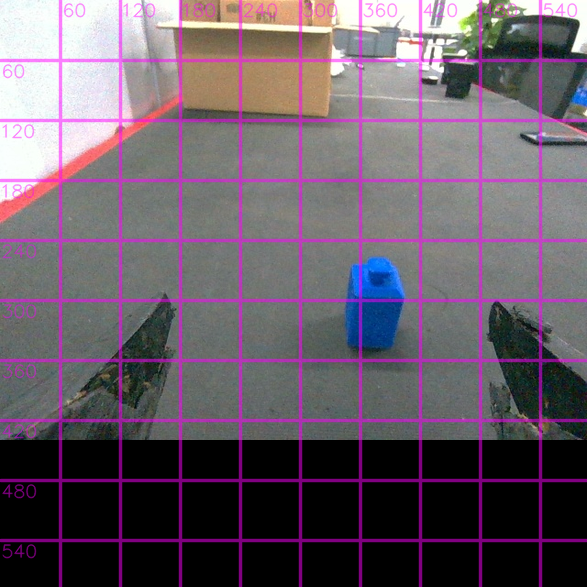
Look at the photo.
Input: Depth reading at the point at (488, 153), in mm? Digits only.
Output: 918
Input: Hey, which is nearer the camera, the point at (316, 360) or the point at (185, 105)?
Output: point at (316, 360)
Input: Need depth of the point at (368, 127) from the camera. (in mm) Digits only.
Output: 1063
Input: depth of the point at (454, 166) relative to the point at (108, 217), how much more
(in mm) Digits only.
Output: 252
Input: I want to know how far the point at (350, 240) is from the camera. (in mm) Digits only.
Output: 540
